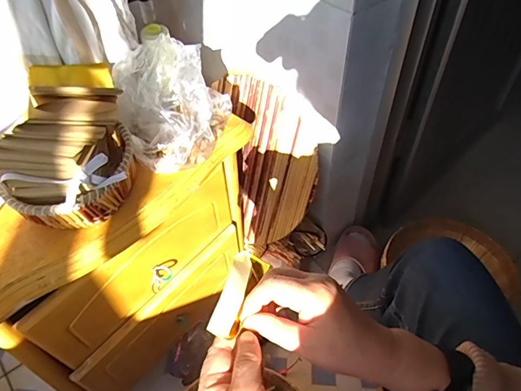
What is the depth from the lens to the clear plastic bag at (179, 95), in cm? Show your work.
Opposite edges: (143, 42), (200, 163)
Actual size across the view ≈ 19.8 cm
Size in the image = √((200 − 143)² + (163 − 42)²) = 134 px
Focal length ≈ 410 px
Distance from the camera = focal length × actual size / size in the image = 410 × 19.8 / 134 = 60.6 cm
